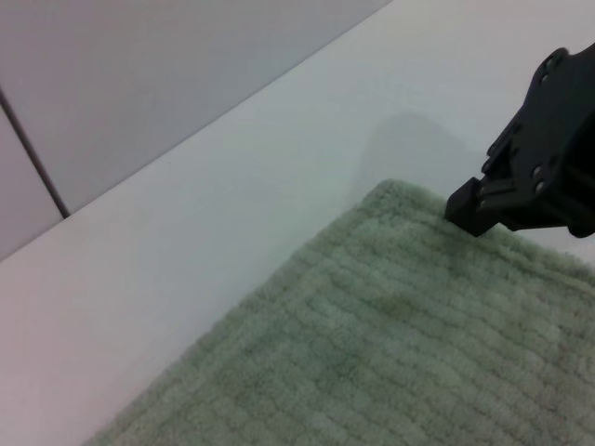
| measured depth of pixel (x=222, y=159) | 35.3 centimeters |
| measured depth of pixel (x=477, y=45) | 40.7 centimeters |
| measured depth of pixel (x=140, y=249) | 30.7 centimeters |
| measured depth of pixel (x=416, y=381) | 22.9 centimeters |
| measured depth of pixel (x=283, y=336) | 25.1 centimeters |
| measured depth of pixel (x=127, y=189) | 34.4 centimeters |
